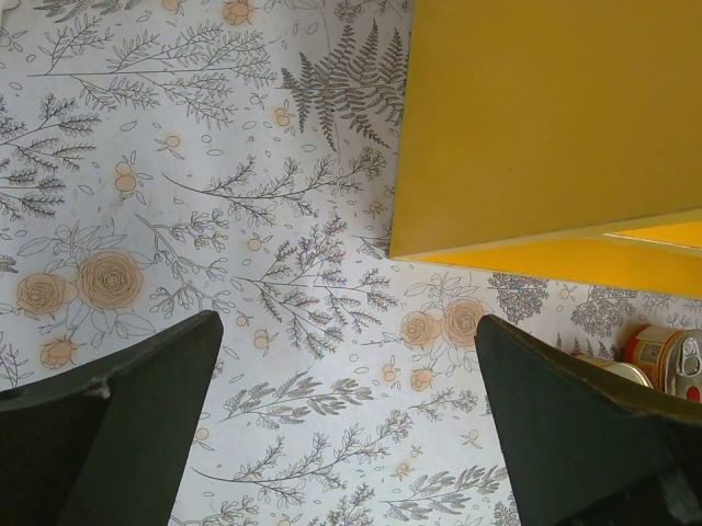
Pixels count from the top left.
Q1. Does the gap between the lens and the surface at (55,410) exceed 4 centimeters?
A1. yes

Q2. Does the gap between the lens and the surface at (522,149) exceed 40 centimeters?
A2. no

Q3. Does the gap between the lens and the surface at (372,475) exceed 20 centimeters?
A3. yes

Q4. Does the gap between the lens and the surface at (115,226) exceed 20 centimeters?
A4. yes

Q5. Does the gap between the lens and the surface at (112,199) exceed 11 centimeters?
A5. yes

Q6. Does the gap between the lens and the surface at (329,499) exceed 80 centimeters?
A6. no

